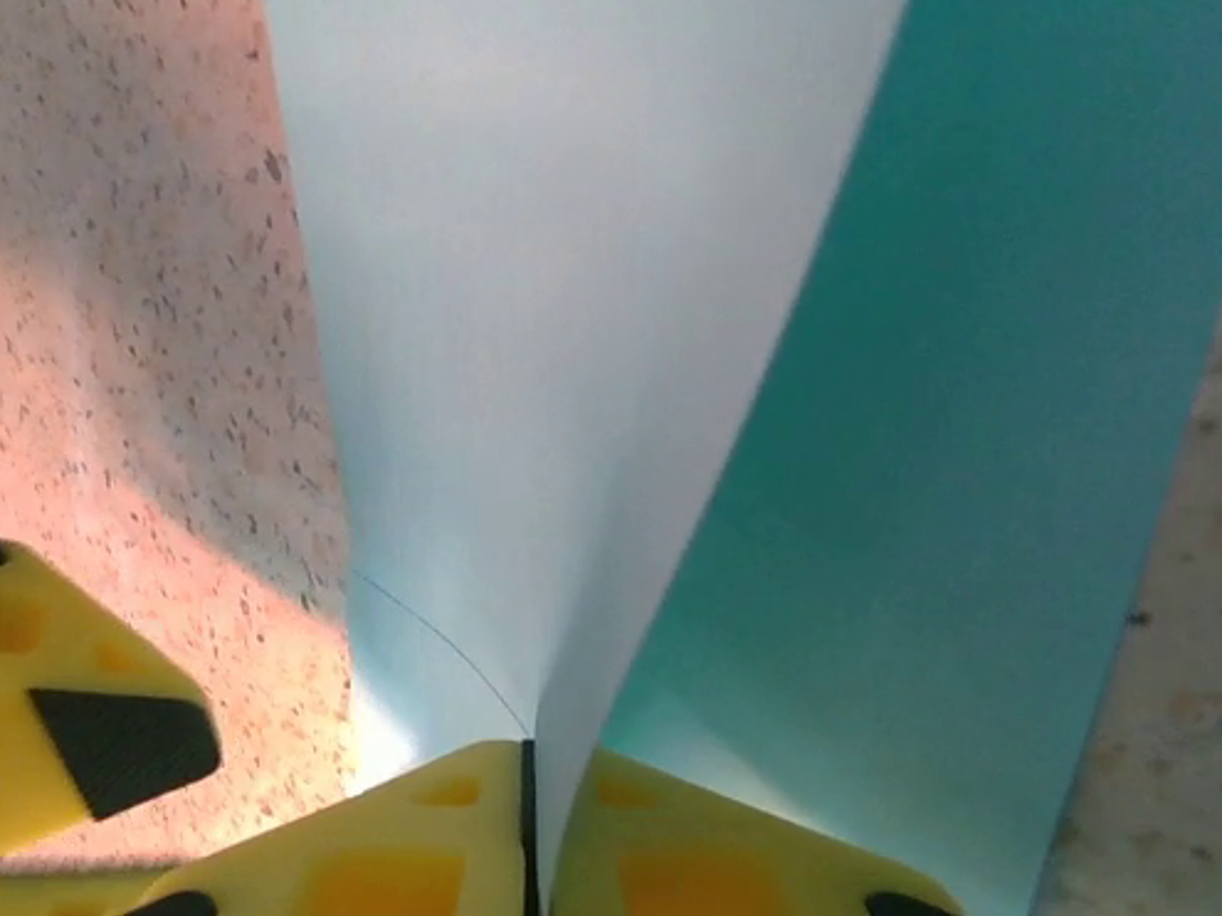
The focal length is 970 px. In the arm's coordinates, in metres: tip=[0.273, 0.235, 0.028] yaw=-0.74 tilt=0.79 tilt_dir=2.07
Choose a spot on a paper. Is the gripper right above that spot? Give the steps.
Paper: pixel (544, 201)
Where the gripper would land: (667, 709)
Gap right in the picture ≈ -0.017 m
Gap up in the picture ≈ 0.056 m
Picture right, in the arm's axes = (cos(yaw), sin(yaw)) = (cos(-0.74), sin(-0.74)) = (0.738, -0.674)
Picture up, in the arm's axes = (-sin(yaw), cos(yaw)) = (0.674, 0.738)
Move = gap right × picture right + gap up × picture up = -0.017 × (0.738, -0.674) + 0.056 × (0.674, 0.738) = (0.025, 0.053) m
Target = tip + move = (0.273, 0.235) + (0.025, 0.053) = (0.298, 0.288) m
Length of the move = √(0.025² + 0.053²) = 0.059 m
Lined up (within 0.02 m)? 0.059 ≥ 0.02, so no
